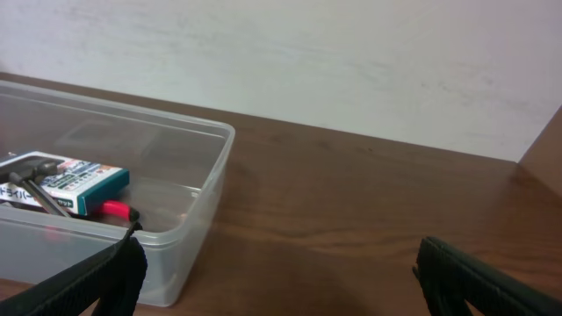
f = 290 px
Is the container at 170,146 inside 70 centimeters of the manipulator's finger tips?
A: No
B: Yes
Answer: B
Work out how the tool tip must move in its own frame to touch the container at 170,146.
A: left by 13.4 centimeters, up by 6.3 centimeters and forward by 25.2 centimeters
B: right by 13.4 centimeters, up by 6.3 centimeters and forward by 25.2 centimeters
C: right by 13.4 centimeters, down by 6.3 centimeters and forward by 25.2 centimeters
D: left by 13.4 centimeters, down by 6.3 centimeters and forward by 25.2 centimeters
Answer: D
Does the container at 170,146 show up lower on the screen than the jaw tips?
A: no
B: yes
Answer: A
